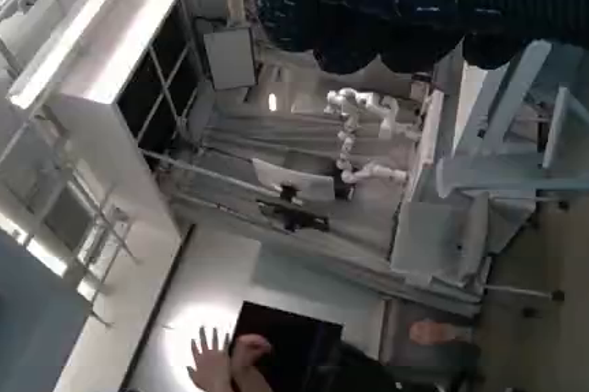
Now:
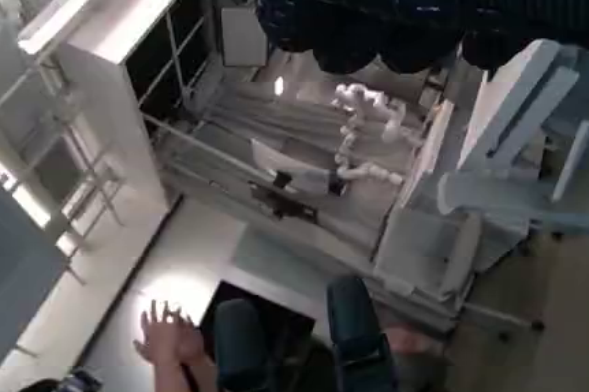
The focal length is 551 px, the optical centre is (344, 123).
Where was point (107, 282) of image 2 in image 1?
[132, 320]
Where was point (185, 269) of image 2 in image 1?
[207, 296]
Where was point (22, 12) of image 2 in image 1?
[9, 69]
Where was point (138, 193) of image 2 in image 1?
[149, 229]
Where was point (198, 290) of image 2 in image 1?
[224, 314]
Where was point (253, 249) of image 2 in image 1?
[271, 266]
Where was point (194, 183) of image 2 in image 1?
[203, 210]
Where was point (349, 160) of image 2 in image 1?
[351, 164]
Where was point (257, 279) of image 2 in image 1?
[280, 295]
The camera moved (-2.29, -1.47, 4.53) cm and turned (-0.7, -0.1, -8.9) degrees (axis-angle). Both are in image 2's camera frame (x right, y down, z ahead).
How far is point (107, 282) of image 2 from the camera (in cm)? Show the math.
Same point in image 1: (132, 320)
Lens distortion: small
With the camera's turn undone = (132, 320) rotated by (0.7, 0.1, 8.9) degrees = (107, 277)
Shift in y = 277 - 282 = -5 px, too small to triangulate
Depth ≈ 420.4 cm
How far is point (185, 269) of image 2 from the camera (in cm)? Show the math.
Same point in image 1: (207, 296)
Lens distortion: small
With the camera's turn undone = (207, 296) rotated by (0.7, 0.1, 8.9) degrees = (184, 266)
Shift in y = 266 - 269 = -3 px, too small to triangulate
Depth ≈ 436.1 cm
